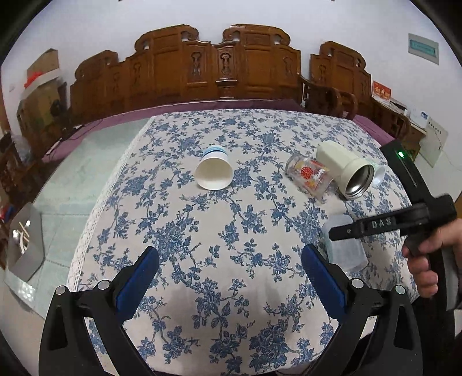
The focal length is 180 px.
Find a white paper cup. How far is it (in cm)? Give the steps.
Position in the image: (214, 174)
Edges: (200, 161), (233, 176)
Apparent size = √((233 - 200)² + (176 - 161)²) = 36 px
Actual size ≈ 6.5 cm
Depth = focal length × actual size / apparent size = 180 × 6.5 / 36 = 32.5 cm
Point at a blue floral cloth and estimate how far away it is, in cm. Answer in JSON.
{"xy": [231, 302], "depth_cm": 19.8}
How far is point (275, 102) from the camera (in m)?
1.129
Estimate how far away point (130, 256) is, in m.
0.235
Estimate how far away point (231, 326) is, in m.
0.175
